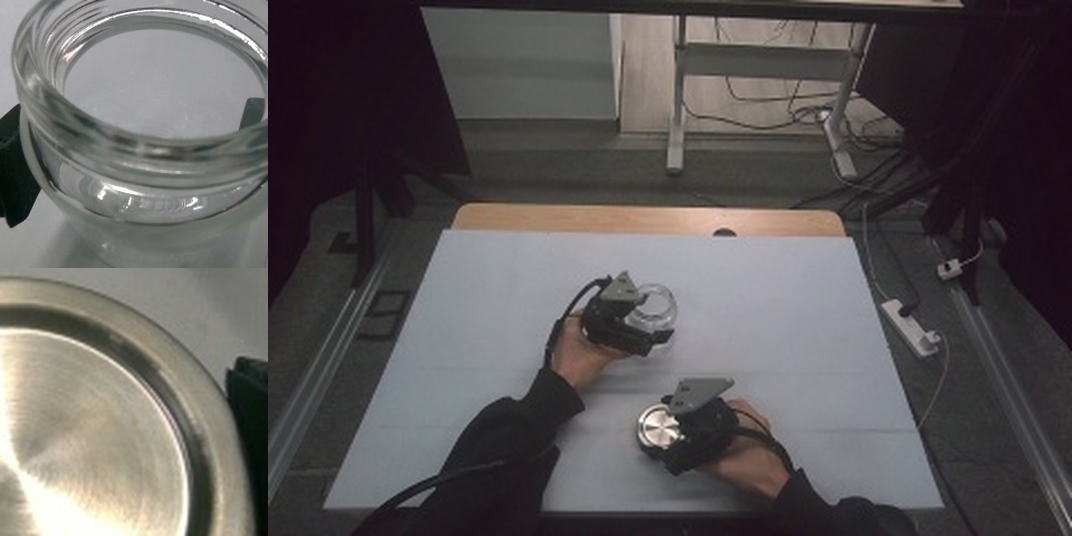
[request] how far is it pixel <213, 314> to the lid at <17, 475>
[reply] The segment joining pixel <213, 314> and the lid at <17, 475> has a length of 65 mm.
[request] Find the distance between the lid at <17, 475> and the camera.
[reply] Seen from the camera, the lid at <17, 475> lies at a depth of 89 mm.
[request] What's the straight distance from pixel <237, 307> over to pixel <121, 486>?
[reply] The distance separating pixel <237, 307> and pixel <121, 486> is roughly 61 mm.
[request] Estimate depth: pixel <97, 301>.
[reply] The depth at pixel <97, 301> is 105 mm.
[request] Compute the depth of pixel <121, 486> in camera coordinates.
[reply] The depth at pixel <121, 486> is 93 mm.
[request] Pixel <129, 360> or pixel <111, 288>, farther from camera?
[reply] In terms of distance to the camera, between pixel <129, 360> and pixel <111, 288> the larger belongs to pixel <111, 288>.
[request] Estimate the real-world distance between pixel <97, 301> and pixel <111, 288>.
[reply] The segment joining pixel <97, 301> and pixel <111, 288> has a length of 29 mm.
